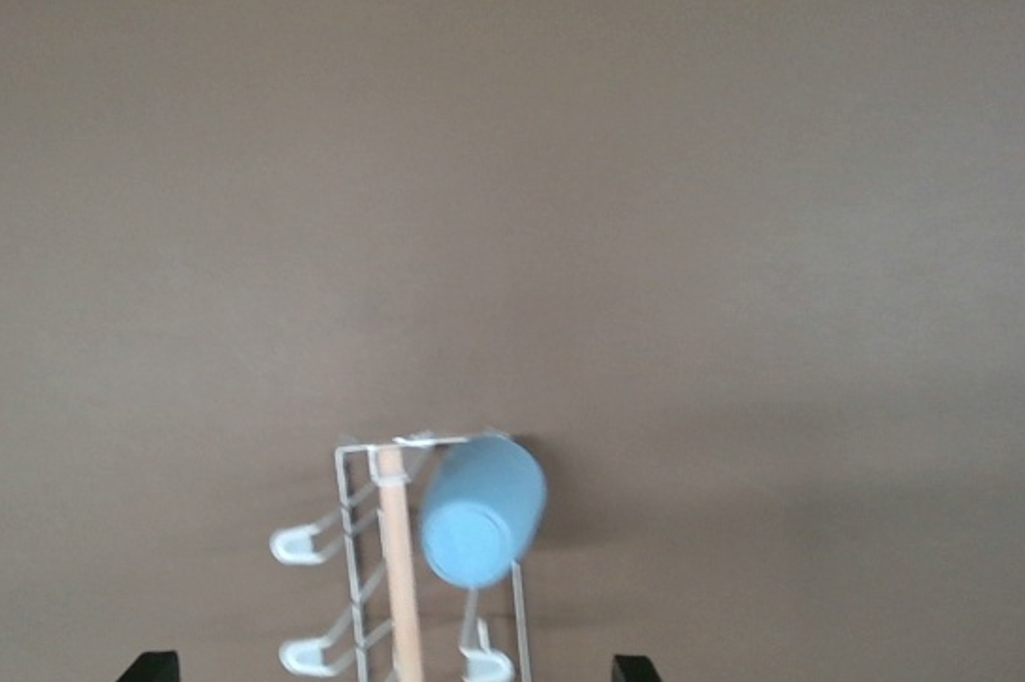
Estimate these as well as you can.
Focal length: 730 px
<question>3.1 centimeters wide hole, the cup pass or not</question>
<answer>No</answer>
<question>Let me know the depth of the cup. (Unit: centimetres)</question>
<answer>40.0 centimeters</answer>
